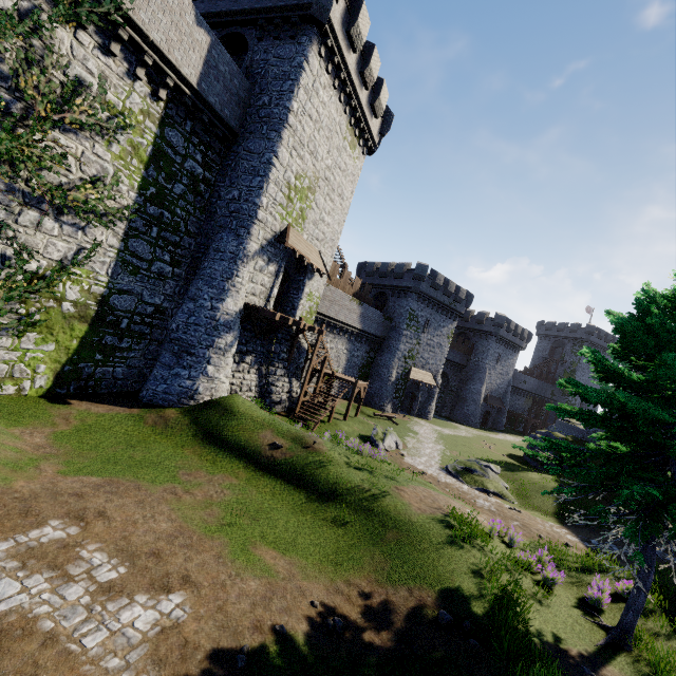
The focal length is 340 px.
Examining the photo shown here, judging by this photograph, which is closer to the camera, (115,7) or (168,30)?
(115,7)

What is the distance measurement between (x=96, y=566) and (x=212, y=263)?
1274 cm

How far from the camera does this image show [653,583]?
37.7 feet

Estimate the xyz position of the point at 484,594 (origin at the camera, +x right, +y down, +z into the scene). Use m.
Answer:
(3.72, 6.51, 8.59)

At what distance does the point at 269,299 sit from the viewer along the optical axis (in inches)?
751

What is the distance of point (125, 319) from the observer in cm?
1504

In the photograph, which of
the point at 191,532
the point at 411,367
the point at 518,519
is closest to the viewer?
the point at 191,532

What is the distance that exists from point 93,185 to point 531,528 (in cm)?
2310

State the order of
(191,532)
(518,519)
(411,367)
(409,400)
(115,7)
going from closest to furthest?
(191,532) < (115,7) < (518,519) < (411,367) < (409,400)

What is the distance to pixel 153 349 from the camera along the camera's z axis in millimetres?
16812

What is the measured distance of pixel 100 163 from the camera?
41.0ft

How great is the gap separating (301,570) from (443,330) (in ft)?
123

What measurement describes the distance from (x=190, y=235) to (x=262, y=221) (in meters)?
3.66

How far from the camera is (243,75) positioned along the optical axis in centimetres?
1647

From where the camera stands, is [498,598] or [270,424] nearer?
[498,598]

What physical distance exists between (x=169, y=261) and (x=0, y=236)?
633 cm

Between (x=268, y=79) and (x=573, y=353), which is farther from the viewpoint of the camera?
(x=573, y=353)

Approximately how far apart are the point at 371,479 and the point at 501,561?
531 centimetres

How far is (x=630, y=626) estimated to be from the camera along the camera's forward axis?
8594 millimetres

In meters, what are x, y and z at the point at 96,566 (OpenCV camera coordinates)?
(-4.67, 4.43, 6.54)

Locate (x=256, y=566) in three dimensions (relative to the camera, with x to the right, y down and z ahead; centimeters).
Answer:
(-197, 550, 812)

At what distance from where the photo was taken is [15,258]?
10836mm

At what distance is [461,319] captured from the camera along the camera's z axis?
179ft
